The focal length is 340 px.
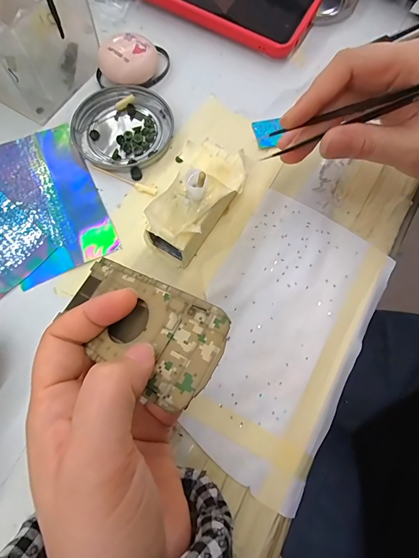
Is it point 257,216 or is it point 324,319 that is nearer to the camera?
point 324,319

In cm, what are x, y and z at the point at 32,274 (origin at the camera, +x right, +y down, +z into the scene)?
(-12.5, -0.3, 23.8)

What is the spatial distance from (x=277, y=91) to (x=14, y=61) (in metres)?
0.21

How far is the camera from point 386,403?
35.4 centimetres

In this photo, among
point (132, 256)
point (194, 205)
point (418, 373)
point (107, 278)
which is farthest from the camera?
point (418, 373)

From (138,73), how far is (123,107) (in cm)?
2.9

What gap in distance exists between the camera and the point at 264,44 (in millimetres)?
290

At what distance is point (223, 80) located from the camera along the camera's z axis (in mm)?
294

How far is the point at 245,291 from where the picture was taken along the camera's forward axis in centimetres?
23.6

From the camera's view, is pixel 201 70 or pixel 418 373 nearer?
pixel 201 70

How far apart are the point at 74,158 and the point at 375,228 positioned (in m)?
0.24

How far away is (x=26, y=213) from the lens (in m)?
0.25

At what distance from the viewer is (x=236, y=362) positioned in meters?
0.22

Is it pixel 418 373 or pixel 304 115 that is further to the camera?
pixel 418 373

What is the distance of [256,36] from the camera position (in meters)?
0.29

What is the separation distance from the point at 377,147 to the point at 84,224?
20.0 centimetres

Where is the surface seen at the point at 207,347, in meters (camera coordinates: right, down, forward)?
(-0.001, 0.030, 0.147)

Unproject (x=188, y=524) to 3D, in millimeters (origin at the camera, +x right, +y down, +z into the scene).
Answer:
(-9, 108, 148)

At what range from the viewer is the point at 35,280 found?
23.7cm

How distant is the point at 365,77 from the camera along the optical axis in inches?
7.03

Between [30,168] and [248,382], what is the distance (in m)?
0.23

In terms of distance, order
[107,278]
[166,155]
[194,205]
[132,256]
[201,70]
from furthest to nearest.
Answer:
[201,70] → [166,155] → [132,256] → [194,205] → [107,278]

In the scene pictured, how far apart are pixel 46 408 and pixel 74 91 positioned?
26.7cm
